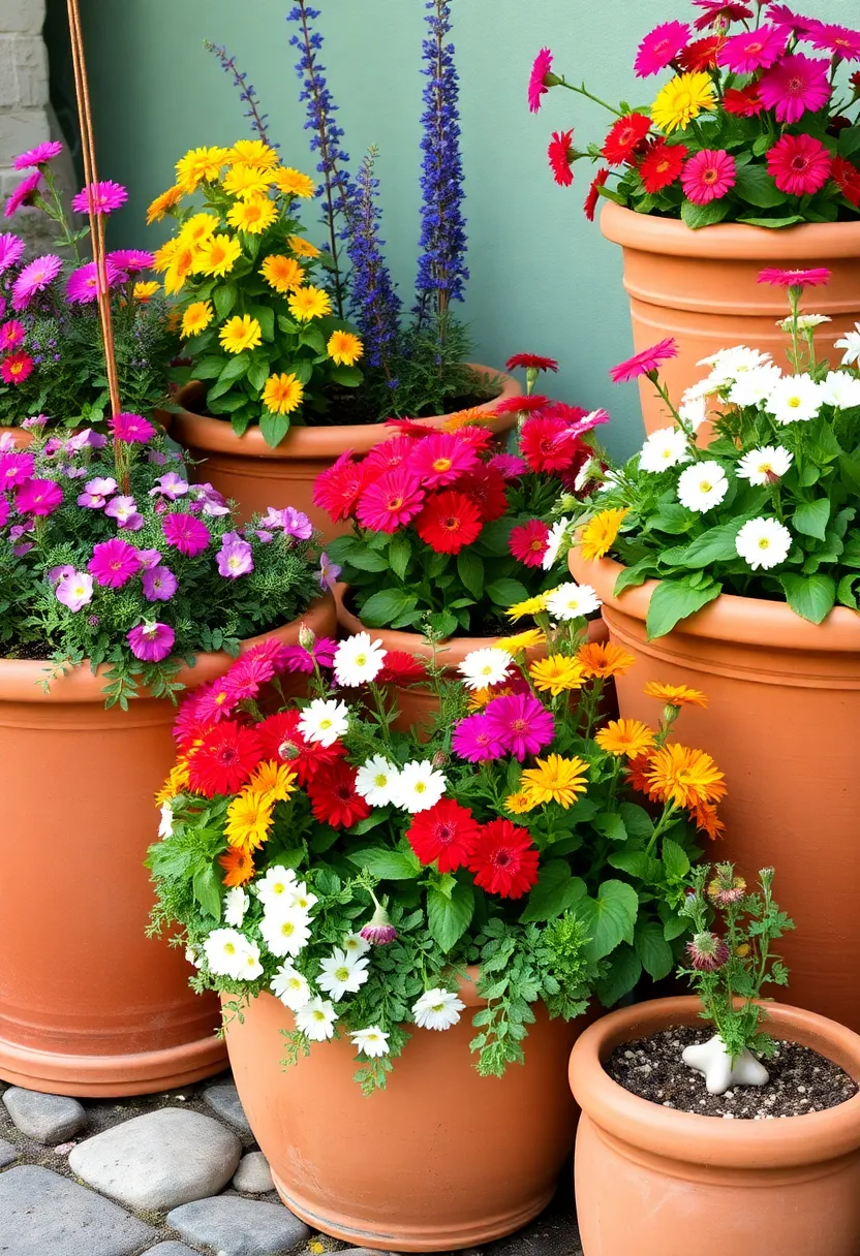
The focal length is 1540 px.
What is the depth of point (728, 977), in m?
1.751
